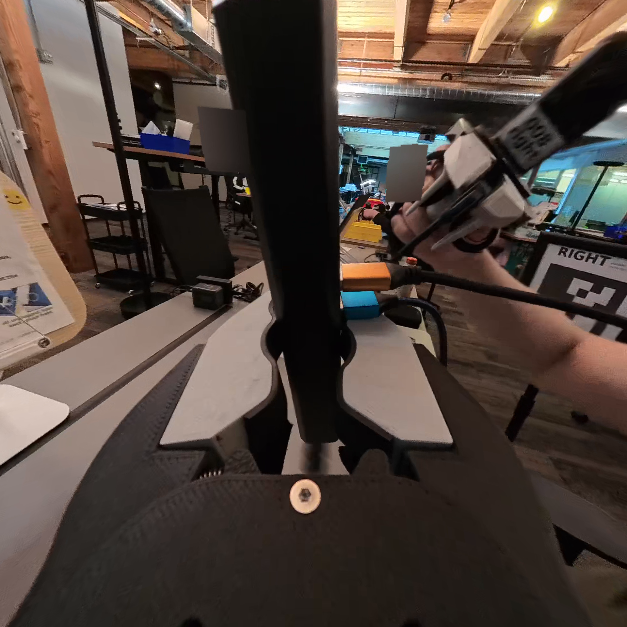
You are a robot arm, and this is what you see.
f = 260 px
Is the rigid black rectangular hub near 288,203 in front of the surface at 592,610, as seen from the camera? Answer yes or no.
yes
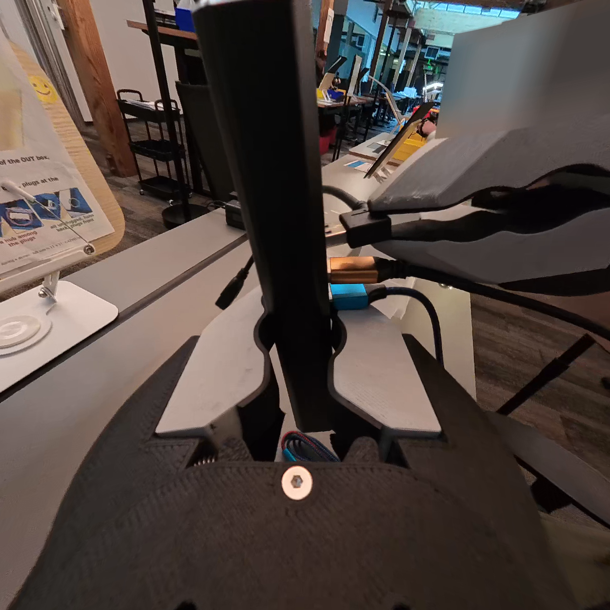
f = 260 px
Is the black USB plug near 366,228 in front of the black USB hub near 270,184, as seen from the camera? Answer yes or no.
no
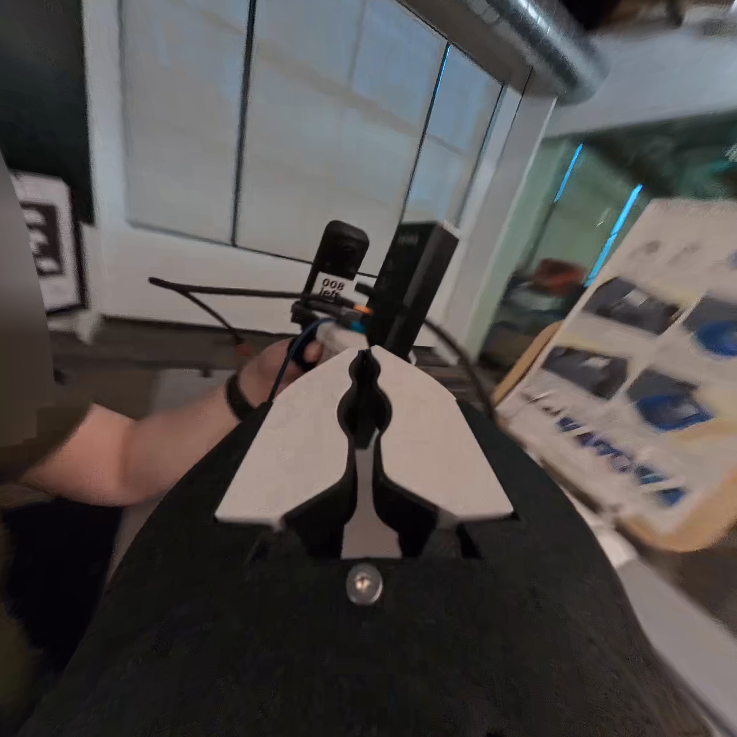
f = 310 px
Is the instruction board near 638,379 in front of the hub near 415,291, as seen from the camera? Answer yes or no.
no
